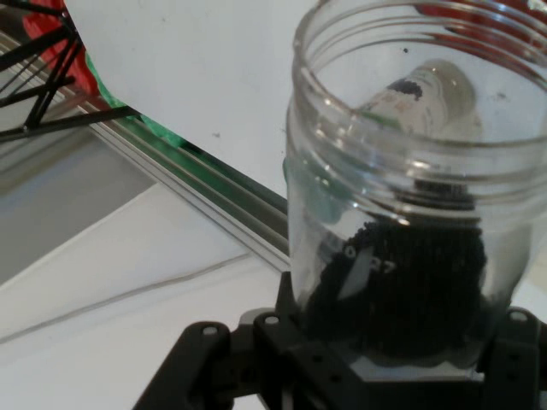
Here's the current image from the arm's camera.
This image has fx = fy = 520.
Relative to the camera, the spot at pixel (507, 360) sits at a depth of 11.3 cm.
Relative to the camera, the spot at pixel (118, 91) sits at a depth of 72.0 cm.
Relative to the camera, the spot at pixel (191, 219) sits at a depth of 80.2 cm.
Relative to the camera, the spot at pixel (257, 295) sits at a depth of 67.0 cm.
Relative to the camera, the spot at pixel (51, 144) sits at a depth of 104.5 cm.
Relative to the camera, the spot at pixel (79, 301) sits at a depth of 72.8 cm.
